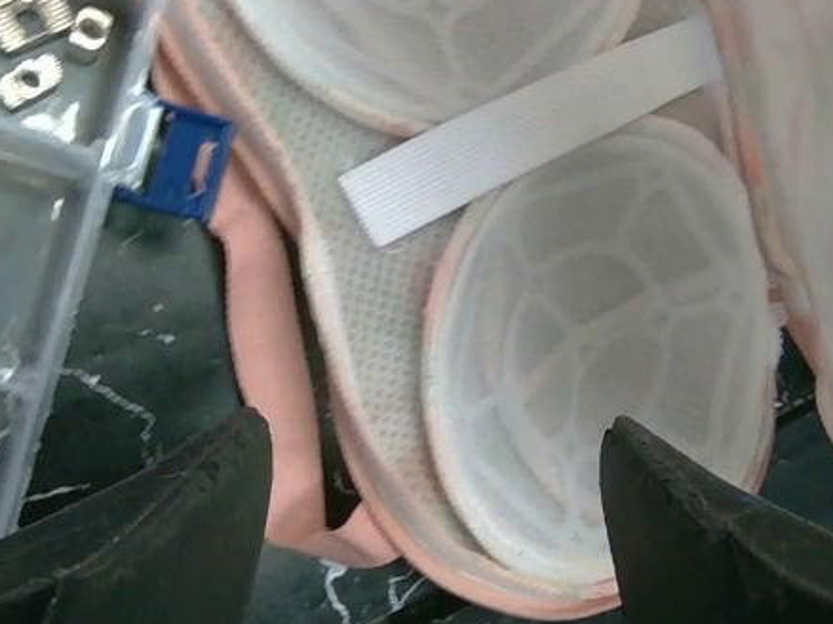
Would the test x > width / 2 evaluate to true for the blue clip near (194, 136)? no
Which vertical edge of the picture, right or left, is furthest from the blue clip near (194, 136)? right
